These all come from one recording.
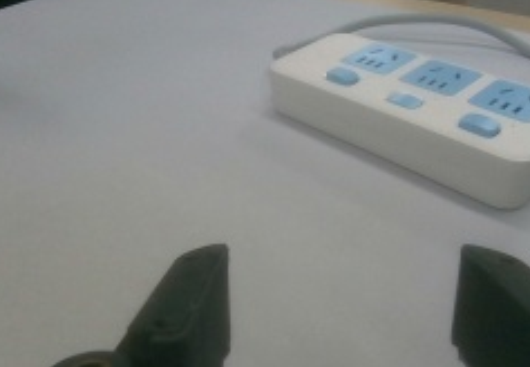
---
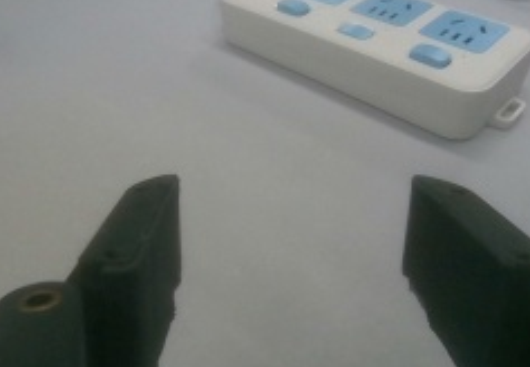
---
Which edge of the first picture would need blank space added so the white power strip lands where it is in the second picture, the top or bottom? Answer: bottom
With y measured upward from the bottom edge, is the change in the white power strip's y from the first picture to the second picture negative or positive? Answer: positive
